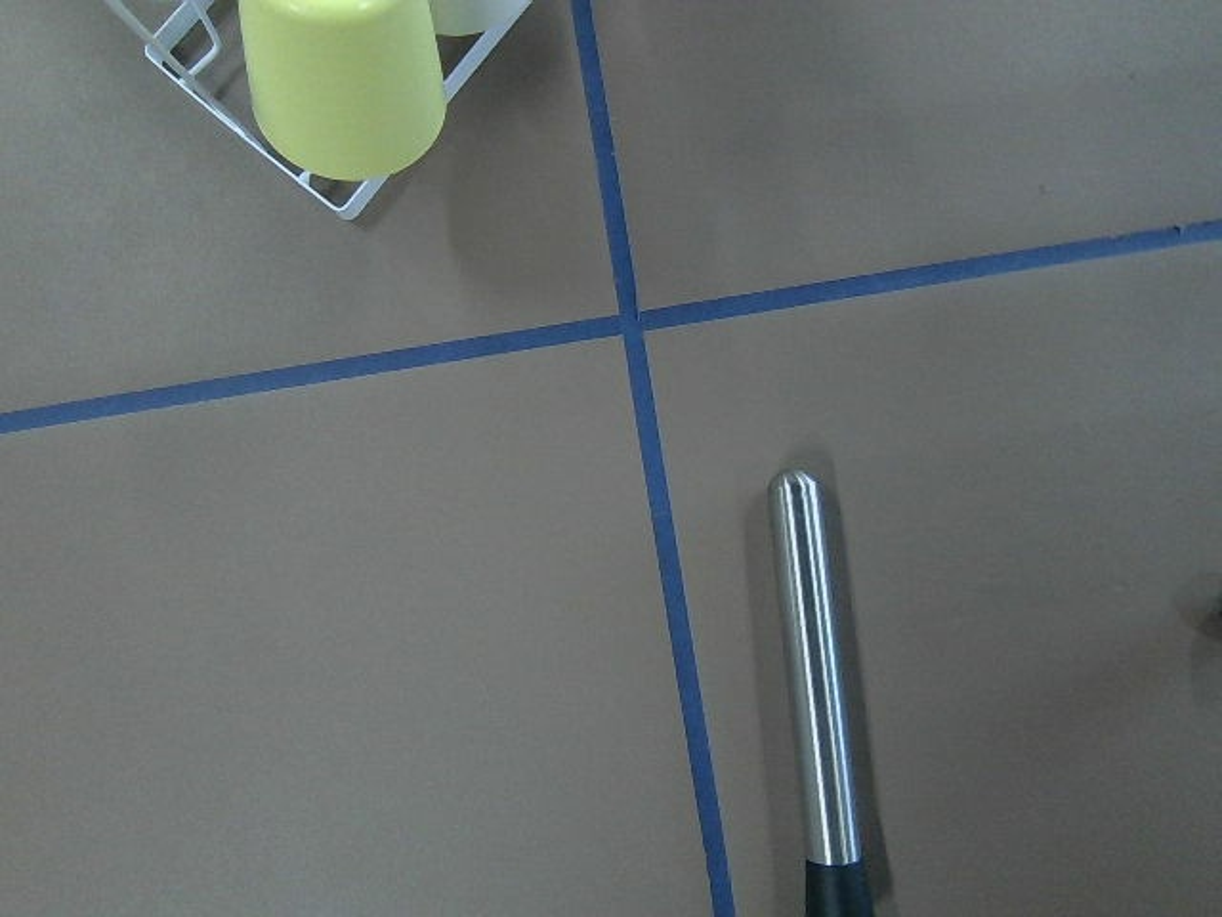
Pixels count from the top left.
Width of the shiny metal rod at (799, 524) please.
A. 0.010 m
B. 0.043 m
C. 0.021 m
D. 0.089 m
C. 0.021 m
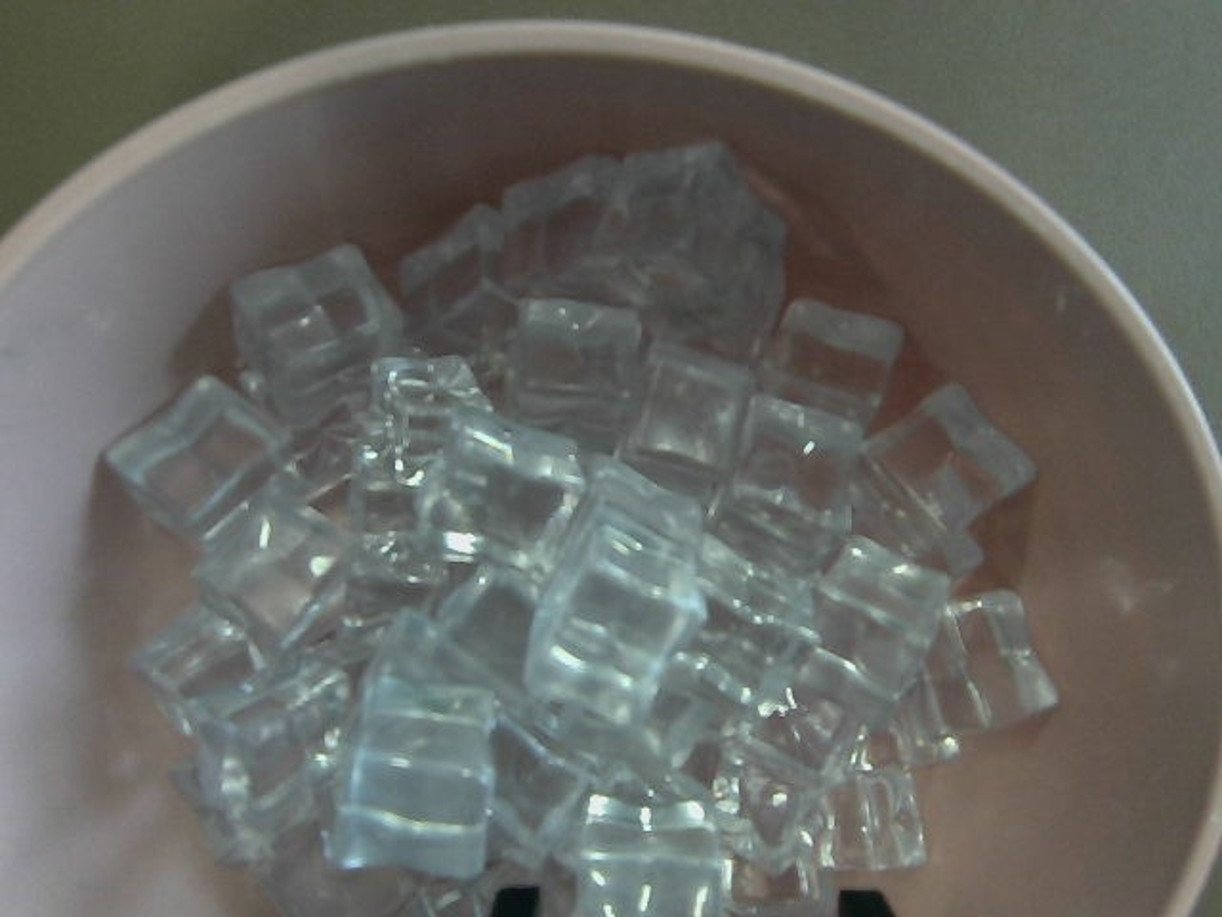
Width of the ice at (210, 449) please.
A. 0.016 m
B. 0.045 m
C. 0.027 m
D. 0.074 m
C. 0.027 m
